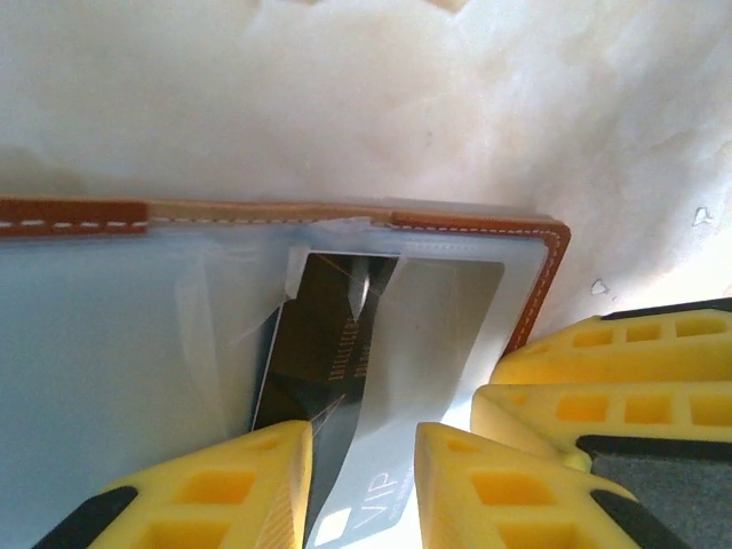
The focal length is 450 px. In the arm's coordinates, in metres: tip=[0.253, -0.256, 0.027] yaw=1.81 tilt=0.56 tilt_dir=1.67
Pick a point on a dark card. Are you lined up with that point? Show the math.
Dark card: at (326, 355)
Where the gripper would land: (338, 411)
Error right in the picture: about -0.003 m
Error up in the picture: about 0.017 m
Picture right, in the arm's axes = (cos(yaw), sin(yaw)) = (cos(1.81), sin(1.81)) = (-0.237, 0.972)
Picture up, in the arm's axes = (-sin(yaw), cos(yaw)) = (-0.972, -0.237)
Move = error right * picture right + error up * picture up = -0.003 * (-0.237, 0.972) + 0.017 * (-0.972, -0.237) = (-0.016, -0.007) m
Target = tip + move = (0.253, -0.256) + (-0.016, -0.007) = (0.237, -0.263) m
Length of the move = sqrt((-0.016)^2 + (-0.007)^2) = 0.017 m
Lined up (within 0.02 m)? 0.017 < 0.02, so yes
